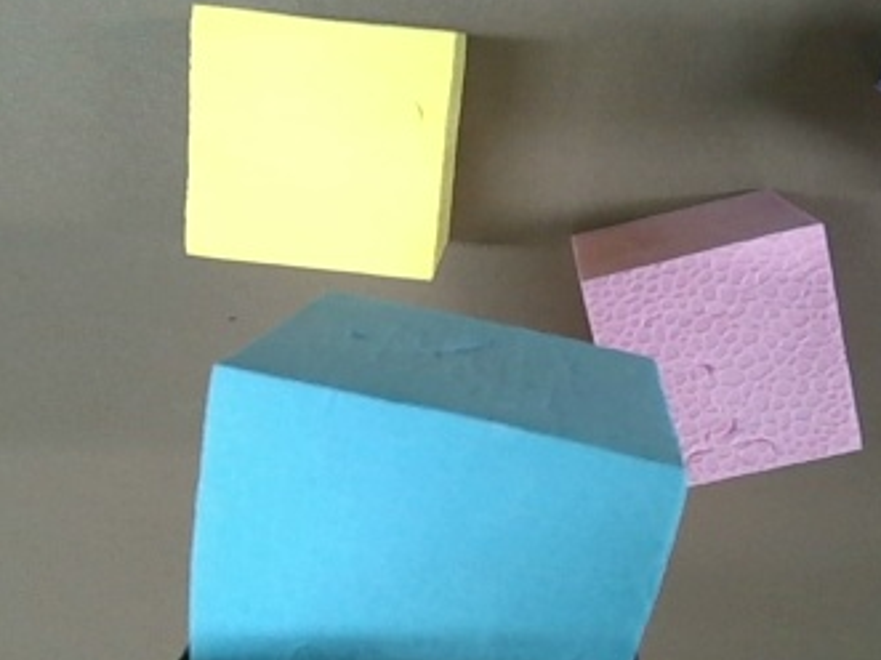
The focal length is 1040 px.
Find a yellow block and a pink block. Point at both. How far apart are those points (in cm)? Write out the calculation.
Yellow block: pixel (320, 121), depth ≈ 24.3 cm
Pink block: pixel (717, 288), depth ≈ 24.8 cm
Difference across the image ≈ 10.2 cm
Depth difference = 24.8 - 24.3 = 0.5 cm
Total distance = √(difference across the image² + depth difference²) = √(10.2² + 0.5²) = 10.2 cm
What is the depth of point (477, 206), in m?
0.307
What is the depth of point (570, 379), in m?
0.143
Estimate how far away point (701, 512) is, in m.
0.330
